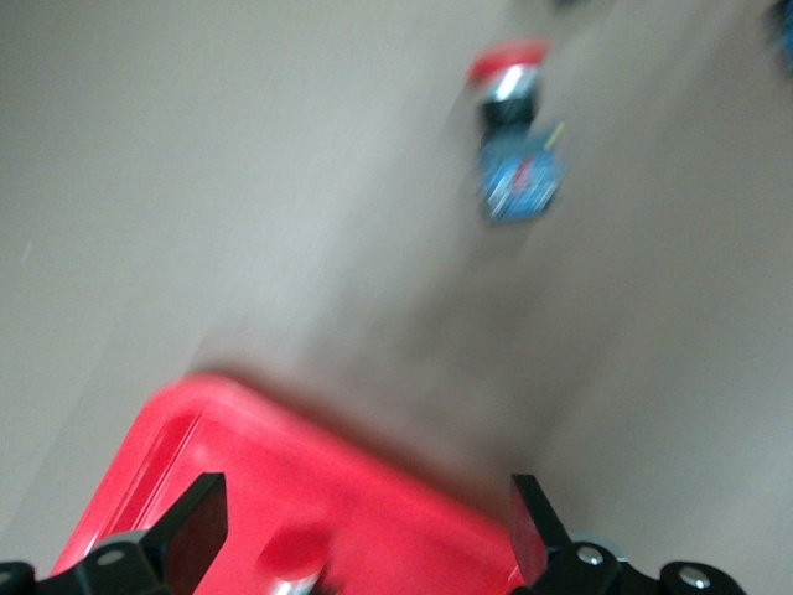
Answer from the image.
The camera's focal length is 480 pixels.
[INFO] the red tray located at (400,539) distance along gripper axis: 5 inches
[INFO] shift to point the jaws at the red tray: right 0 inches; down 4 inches
